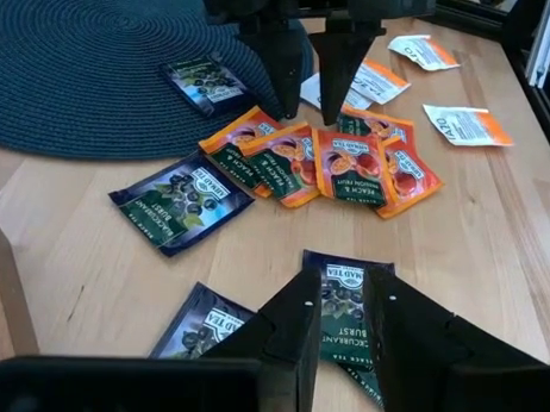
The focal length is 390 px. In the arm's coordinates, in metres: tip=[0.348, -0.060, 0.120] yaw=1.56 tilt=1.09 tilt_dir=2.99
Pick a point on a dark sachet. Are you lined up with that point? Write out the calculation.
Dark sachet: at (343, 310)
Spot straight below the gripper: (254, 407)
Offset right in the picture ≈ 0.048 m
Offset up in the picture ≈ 0.057 m
Picture right, in the arm's axes = (cos(yaw), sin(yaw)) = (cos(1.56), sin(1.56)) = (0.011, 1.000)
Picture up, in the arm's axes = (-sin(yaw), cos(yaw)) = (-1.000, 0.011)
Move = offset right × picture right + offset up × picture up = 0.048 × (0.011, 1.000) + 0.057 × (-1.000, 0.011) = (-0.056, 0.049) m
Goal = tip + move = (0.348, -0.060) + (-0.056, 0.049) = (0.292, -0.011) m
Length of the move = √((-0.056)² + 0.049²) = 0.074 m
Lined up (within 0.02 m)? 0.074 ≥ 0.02, so no
